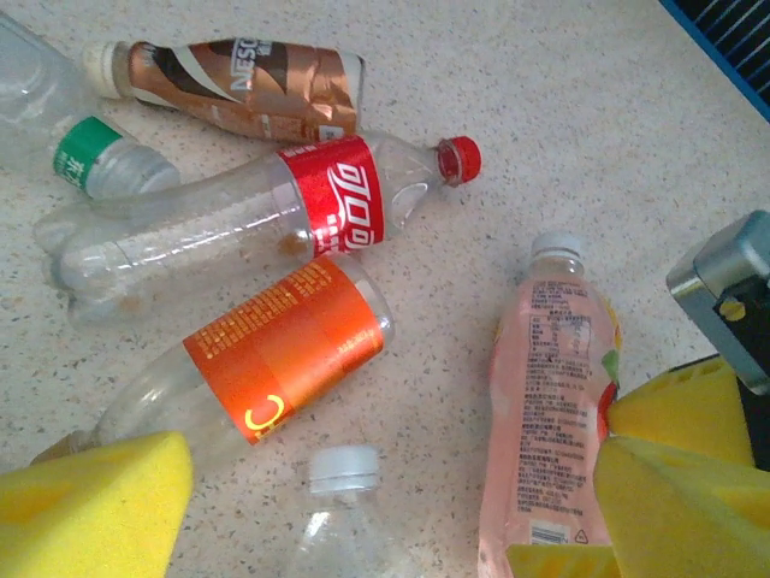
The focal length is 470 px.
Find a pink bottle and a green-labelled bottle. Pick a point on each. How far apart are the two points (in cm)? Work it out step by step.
Pink bottle: at (548, 410), depth ~ 22.2 cm
Green-labelled bottle: at (90, 157), depth ~ 23.5 cm
Difference across the image ~ 25.8 cm
Depth difference = 23.5 - 22.2 = 1.3 cm
Straight-line distance = sqrt(difference across the image**2 + depth difference**2) = sqrt(25.8**2 + 1.3**2) = 25.8 cm
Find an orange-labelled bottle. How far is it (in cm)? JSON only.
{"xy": [283, 349], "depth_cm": 20.0}
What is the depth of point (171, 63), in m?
0.266
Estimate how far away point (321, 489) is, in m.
0.209
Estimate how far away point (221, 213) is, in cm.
22.6
